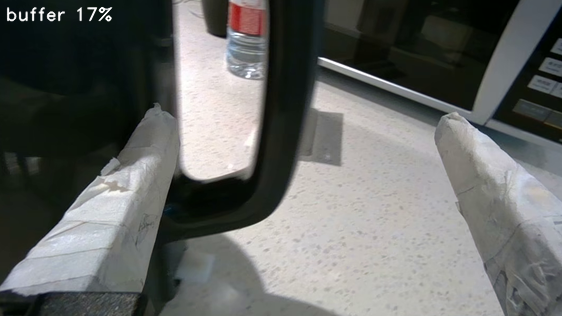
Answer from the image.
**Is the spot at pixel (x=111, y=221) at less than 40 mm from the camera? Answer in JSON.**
{"value": false}

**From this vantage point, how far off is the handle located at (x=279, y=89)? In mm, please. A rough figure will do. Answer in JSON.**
{"value_mm": 115}

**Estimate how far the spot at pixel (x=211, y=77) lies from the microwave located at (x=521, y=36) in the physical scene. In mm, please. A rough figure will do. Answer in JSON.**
{"value_mm": 349}

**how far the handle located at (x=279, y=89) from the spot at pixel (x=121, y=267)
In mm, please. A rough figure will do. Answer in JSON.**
{"value_mm": 71}

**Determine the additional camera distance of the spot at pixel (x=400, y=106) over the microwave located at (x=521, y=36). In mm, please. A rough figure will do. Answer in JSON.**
{"value_mm": 135}

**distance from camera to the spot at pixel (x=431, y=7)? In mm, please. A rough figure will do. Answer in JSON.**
{"value_mm": 351}

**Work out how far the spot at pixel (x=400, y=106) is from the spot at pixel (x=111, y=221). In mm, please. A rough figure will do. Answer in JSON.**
{"value_mm": 437}

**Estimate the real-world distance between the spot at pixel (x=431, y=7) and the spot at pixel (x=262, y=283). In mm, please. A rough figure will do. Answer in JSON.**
{"value_mm": 320}

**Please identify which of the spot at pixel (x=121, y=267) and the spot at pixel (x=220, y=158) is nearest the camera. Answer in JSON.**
{"value": "spot at pixel (x=121, y=267)"}

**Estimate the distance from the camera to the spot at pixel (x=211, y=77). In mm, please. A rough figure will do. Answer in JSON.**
{"value_mm": 450}

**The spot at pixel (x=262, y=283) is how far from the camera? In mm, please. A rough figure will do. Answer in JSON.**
{"value_mm": 229}

